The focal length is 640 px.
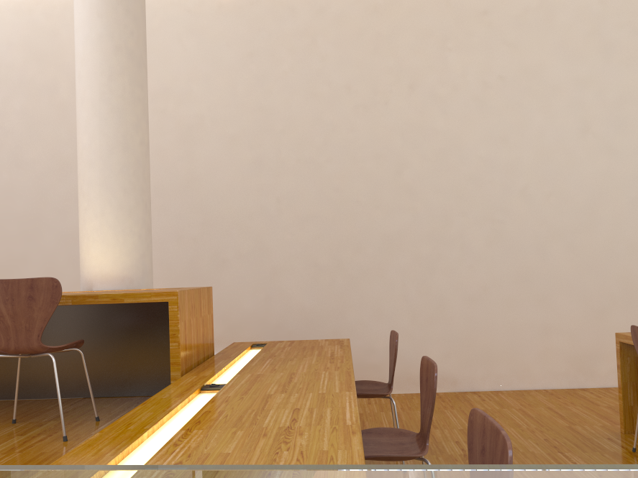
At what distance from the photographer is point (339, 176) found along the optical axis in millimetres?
5444

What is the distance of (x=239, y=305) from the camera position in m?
5.42

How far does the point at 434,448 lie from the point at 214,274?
99.3 inches

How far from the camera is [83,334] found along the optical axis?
11.9ft

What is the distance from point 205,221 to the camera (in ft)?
17.9

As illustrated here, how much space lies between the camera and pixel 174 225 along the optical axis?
18.0 ft

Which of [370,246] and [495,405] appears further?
[370,246]

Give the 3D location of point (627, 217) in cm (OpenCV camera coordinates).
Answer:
(258, -18, 534)

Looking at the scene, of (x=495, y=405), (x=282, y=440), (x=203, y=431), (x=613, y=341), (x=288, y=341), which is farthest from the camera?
(x=613, y=341)

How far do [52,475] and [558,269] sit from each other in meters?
5.03

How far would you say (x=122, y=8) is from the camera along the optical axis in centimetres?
383

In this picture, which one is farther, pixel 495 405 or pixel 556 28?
pixel 556 28

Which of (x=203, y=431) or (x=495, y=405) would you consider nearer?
(x=203, y=431)

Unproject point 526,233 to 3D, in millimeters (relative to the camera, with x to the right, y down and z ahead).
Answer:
(1739, -48, 5366)

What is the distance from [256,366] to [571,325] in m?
3.33

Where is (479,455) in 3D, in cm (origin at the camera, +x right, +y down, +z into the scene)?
(38, 51, 150)

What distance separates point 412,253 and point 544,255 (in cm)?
110

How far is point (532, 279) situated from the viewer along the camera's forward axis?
535cm

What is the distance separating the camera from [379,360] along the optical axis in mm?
5356

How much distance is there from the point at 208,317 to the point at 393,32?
320 cm

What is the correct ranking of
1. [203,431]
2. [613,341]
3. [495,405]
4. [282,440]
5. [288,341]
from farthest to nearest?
1. [613,341]
2. [495,405]
3. [288,341]
4. [203,431]
5. [282,440]

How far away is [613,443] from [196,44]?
4.40 metres

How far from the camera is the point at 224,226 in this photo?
215 inches
